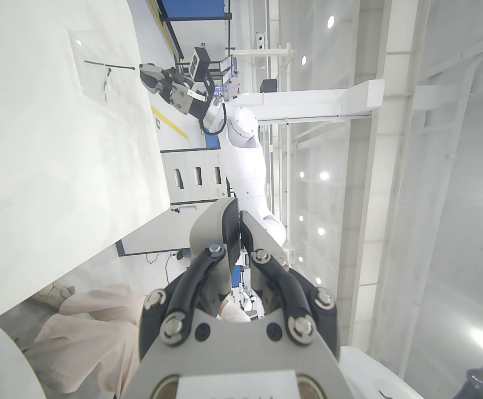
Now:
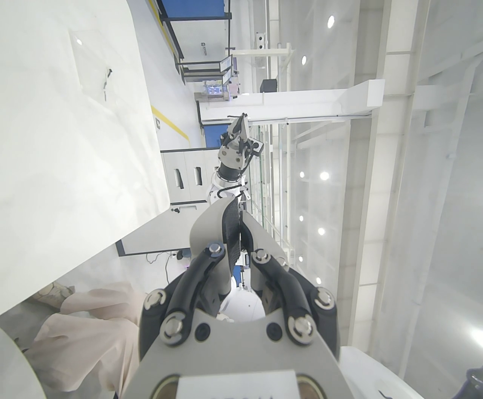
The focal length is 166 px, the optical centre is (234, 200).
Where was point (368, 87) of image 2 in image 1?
[368, 87]
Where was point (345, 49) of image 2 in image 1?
[345, 49]
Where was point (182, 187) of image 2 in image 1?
[182, 187]
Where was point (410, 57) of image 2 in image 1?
[410, 57]
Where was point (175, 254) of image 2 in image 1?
[175, 254]
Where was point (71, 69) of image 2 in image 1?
[71, 69]
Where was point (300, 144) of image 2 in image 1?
[300, 144]
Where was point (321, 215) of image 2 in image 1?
[321, 215]
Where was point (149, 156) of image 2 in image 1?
[149, 157]
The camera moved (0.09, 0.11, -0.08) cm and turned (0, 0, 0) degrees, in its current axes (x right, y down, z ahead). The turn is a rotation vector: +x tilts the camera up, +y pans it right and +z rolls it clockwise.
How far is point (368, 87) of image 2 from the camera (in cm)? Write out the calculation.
In image 1: (368, 87)
Lens distortion: small
Without the rotation = (368, 87) rotated by (0, 0, 0) degrees = (368, 87)
Shift in x = 368 − 368 = 0 px, too small to triangulate
Depth by eye ≈ 212.3 cm
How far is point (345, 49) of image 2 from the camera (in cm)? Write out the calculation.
In image 1: (345, 49)
Lens distortion: small
Without the rotation = (345, 49) rotated by (0, 0, 0) degrees = (345, 49)
Shift in x = 345 − 345 = 0 px, too small to triangulate
Depth by eye ≈ 250.7 cm
